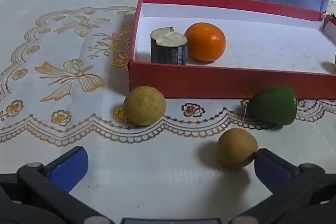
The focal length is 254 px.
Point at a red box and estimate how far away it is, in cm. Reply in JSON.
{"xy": [246, 81], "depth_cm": 20.1}
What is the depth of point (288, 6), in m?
0.356
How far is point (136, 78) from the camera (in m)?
0.196
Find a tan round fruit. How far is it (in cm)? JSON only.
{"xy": [236, 147], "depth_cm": 14.7}
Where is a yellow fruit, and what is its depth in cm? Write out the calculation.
Pixel: (145, 105)
Endpoints: (130, 120), (158, 91)
Size in the image = √((158 - 130)² + (120 - 91)²) = 40 px
True size ≈ 2.9 cm
Depth = focal length × true size / size in the image = 254 × 2.9 / 40 = 18.4 cm
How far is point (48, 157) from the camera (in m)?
0.149
